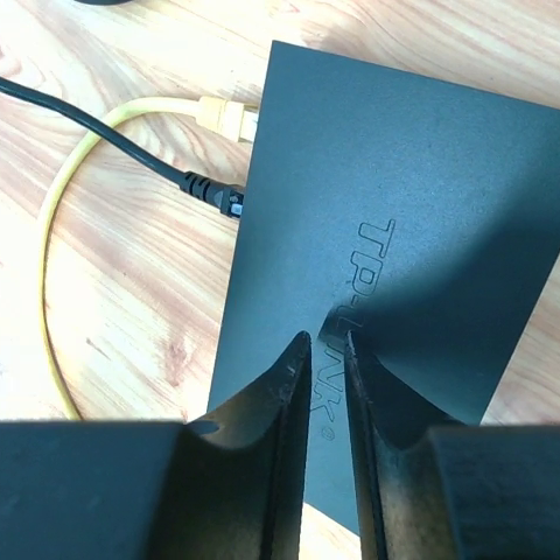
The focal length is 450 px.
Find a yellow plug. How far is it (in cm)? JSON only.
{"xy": [232, 119], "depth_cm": 15.7}
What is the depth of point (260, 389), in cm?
9.4
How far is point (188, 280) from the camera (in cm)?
21.0
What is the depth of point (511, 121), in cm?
11.1
